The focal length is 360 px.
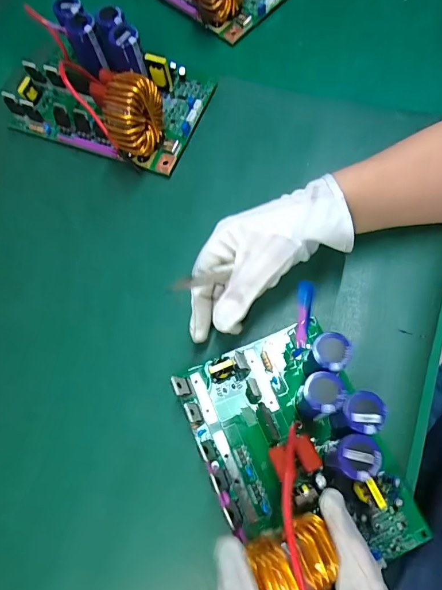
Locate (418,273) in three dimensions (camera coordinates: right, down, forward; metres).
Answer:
(0.189, -0.019, 0.325)

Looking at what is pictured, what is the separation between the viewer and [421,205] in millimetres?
306

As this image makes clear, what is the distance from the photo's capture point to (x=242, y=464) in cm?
26.6

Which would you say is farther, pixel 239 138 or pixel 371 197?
pixel 239 138

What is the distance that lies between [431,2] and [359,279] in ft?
1.381

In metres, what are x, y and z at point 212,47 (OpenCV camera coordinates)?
(-0.005, -0.282, 0.463)

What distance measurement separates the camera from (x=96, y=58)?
42.8cm

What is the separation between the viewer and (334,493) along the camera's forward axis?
0.712 ft

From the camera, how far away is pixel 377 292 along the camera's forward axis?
0.321 metres

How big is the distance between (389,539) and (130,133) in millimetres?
413

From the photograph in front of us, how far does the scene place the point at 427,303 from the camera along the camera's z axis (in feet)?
1.025

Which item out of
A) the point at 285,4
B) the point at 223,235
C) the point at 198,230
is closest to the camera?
the point at 223,235

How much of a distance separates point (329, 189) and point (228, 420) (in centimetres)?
20.1

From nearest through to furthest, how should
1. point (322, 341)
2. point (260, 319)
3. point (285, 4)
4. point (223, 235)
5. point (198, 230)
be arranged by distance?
point (322, 341), point (223, 235), point (260, 319), point (198, 230), point (285, 4)

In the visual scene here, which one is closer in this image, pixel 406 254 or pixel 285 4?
pixel 406 254

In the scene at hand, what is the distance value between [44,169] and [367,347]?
1.243ft

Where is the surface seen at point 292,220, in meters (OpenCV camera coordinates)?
(0.057, -0.054, 0.279)

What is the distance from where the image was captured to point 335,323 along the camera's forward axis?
31.4cm

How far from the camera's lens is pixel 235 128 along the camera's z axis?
40.8 cm

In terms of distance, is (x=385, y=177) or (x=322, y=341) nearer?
(x=322, y=341)

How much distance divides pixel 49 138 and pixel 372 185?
343 mm

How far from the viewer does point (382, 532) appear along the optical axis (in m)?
0.237

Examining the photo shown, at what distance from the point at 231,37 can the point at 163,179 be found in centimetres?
21.1
